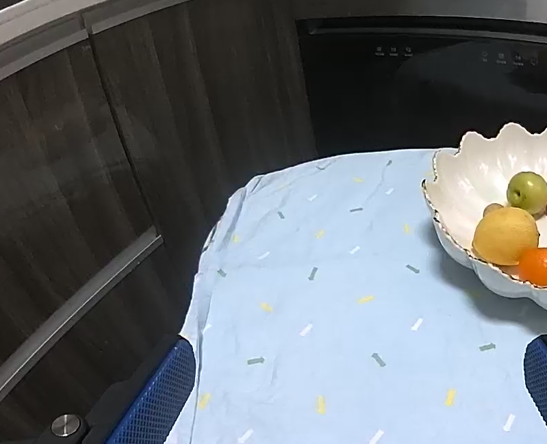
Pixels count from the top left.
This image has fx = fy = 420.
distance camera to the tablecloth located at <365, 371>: 310 mm
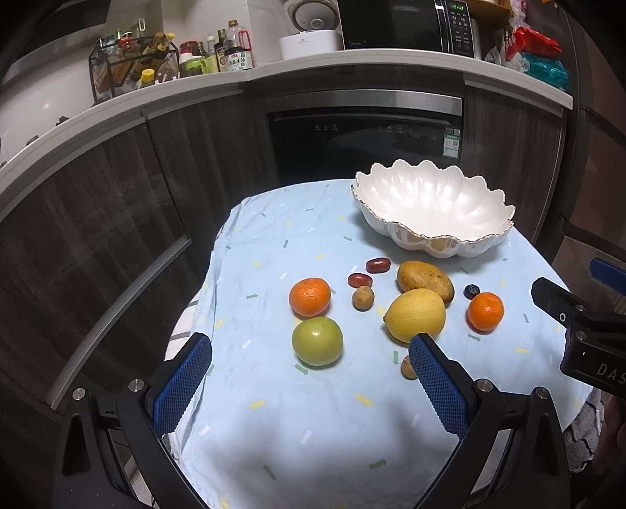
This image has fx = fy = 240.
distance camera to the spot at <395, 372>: 205 mm
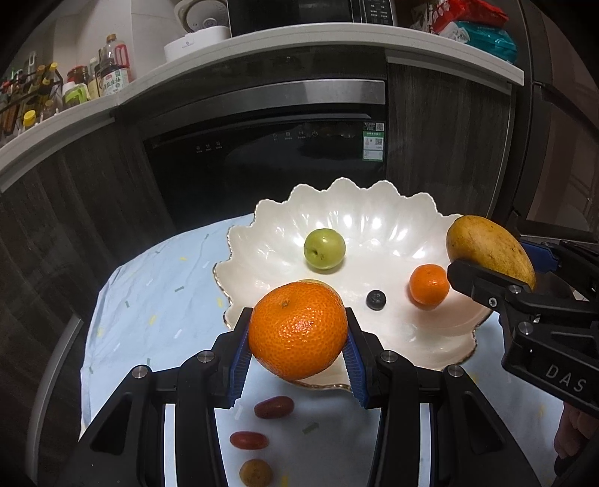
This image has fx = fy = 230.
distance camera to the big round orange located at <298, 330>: 85 mm
